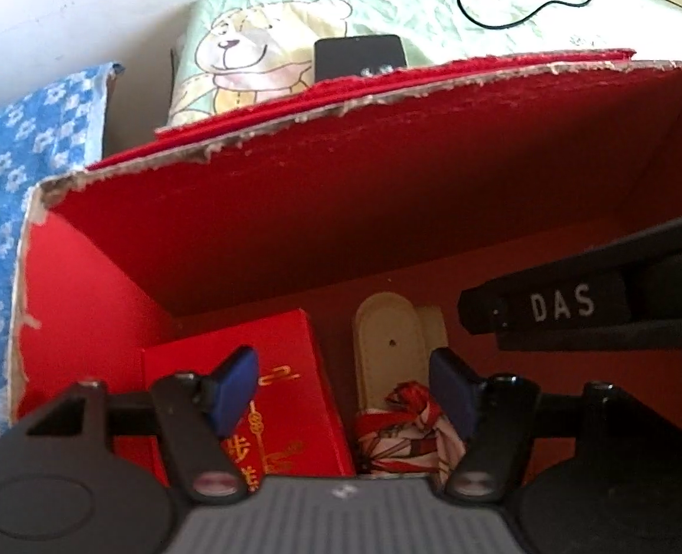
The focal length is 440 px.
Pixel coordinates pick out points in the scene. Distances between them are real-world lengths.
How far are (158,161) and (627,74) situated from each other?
165 millimetres

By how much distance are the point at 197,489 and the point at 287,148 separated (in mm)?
94

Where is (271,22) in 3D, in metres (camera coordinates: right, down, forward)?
(-0.064, -0.230, 0.348)

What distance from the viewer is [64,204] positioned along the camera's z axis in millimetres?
113

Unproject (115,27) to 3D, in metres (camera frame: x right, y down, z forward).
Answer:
(-0.252, -0.270, 0.378)

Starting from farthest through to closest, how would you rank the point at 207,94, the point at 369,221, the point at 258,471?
1. the point at 207,94
2. the point at 369,221
3. the point at 258,471

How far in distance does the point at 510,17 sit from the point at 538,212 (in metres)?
0.251

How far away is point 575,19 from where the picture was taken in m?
0.329

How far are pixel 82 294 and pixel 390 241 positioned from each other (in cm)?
12.6

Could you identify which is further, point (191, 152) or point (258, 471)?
point (258, 471)

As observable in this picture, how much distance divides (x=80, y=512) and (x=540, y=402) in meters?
0.092

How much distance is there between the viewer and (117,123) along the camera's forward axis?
0.489 metres

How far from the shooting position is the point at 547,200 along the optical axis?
193 millimetres

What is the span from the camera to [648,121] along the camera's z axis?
0.154m

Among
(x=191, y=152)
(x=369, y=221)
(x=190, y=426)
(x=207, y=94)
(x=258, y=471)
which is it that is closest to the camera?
(x=190, y=426)

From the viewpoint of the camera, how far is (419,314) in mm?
181

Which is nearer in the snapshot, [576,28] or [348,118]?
[348,118]

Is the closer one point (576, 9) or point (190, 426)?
point (190, 426)

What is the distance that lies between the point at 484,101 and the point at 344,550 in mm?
128

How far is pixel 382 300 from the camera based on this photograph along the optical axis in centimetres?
18.1

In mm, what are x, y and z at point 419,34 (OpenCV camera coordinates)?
(65, -202, 322)

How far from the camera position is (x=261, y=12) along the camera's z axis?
0.360 meters

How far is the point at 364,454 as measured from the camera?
15.6cm
